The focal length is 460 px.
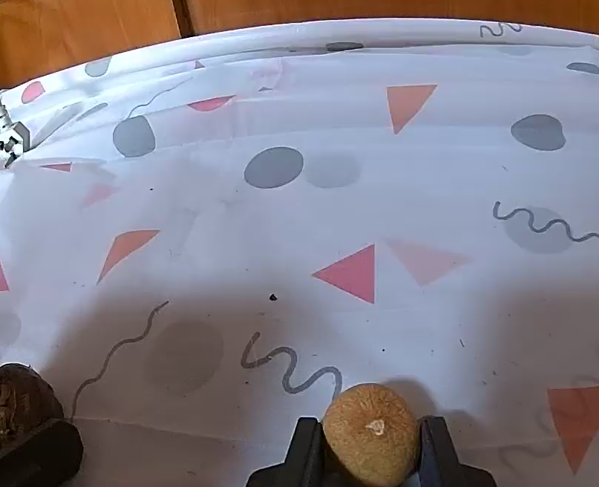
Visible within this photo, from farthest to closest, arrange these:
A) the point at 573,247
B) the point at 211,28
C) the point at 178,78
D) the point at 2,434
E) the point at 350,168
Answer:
1. the point at 211,28
2. the point at 178,78
3. the point at 350,168
4. the point at 573,247
5. the point at 2,434

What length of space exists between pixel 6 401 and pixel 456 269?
0.539ft

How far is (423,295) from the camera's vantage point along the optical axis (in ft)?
0.505

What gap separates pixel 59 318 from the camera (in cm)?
17.2

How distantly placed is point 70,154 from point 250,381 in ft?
0.734

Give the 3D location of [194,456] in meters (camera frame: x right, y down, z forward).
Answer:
(-0.032, 0.060, 0.119)

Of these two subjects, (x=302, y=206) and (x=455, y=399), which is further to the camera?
(x=302, y=206)

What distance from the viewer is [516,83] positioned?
0.703 feet

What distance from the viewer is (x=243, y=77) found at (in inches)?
12.64

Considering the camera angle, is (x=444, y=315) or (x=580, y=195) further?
(x=580, y=195)

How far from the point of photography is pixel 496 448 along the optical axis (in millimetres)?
105

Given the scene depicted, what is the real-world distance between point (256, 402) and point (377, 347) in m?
0.042

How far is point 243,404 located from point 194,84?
10.52 inches

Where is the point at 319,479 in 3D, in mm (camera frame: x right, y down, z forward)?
(4, 55, 98)

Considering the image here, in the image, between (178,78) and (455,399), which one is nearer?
(455,399)

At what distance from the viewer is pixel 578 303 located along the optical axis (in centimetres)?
13.7

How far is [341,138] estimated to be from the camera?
0.236 m

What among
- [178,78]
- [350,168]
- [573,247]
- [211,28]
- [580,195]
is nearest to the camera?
[573,247]

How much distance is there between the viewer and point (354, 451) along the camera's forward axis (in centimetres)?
10.0

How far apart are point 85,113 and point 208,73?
119 mm

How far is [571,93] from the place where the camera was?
20.6 cm

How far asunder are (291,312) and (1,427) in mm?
107

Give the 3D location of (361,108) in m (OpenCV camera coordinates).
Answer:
(0.031, -0.072, 0.232)
